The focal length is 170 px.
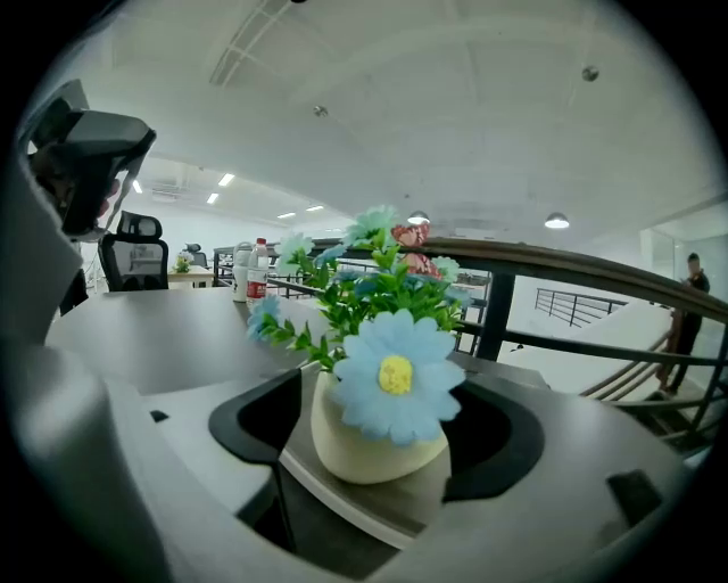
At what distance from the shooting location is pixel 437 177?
11.949 feet

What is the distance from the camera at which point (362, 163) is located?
344.4 centimetres

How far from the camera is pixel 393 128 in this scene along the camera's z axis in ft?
8.12

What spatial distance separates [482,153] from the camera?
2.50m

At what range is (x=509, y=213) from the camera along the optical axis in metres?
4.14

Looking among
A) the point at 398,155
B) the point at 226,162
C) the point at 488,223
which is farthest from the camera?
the point at 488,223

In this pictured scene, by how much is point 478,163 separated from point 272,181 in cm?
408.5

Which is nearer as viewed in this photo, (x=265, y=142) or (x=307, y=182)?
(x=265, y=142)

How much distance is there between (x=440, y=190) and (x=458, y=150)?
4.882 feet

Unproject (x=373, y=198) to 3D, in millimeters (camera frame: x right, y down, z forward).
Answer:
(218, -2314, 4245)

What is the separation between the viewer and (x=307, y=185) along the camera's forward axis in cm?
292.8

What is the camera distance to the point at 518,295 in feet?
15.82

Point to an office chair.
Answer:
(139,262)

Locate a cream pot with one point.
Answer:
[366,462]

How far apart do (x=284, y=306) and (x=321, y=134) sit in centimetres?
350.6

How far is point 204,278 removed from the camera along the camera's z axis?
4.011 ft

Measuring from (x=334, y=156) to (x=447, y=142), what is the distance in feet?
7.30

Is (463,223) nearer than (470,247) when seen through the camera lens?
No

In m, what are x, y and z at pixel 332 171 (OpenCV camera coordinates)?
(-0.666, -2.355, 3.110)
